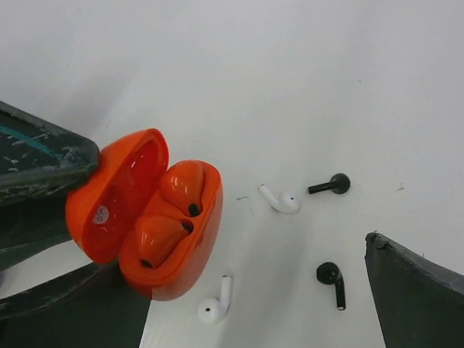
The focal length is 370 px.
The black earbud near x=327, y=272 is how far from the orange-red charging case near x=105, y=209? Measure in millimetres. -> approx 175 mm
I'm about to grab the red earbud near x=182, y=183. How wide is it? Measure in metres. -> Best guess: 0.013 m.
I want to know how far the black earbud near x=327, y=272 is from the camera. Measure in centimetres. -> Around 24.7 cm.
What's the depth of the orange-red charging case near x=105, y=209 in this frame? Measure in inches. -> The depth is 4.1 in.
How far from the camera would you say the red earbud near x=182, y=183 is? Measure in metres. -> Roughly 0.111 m from the viewpoint.
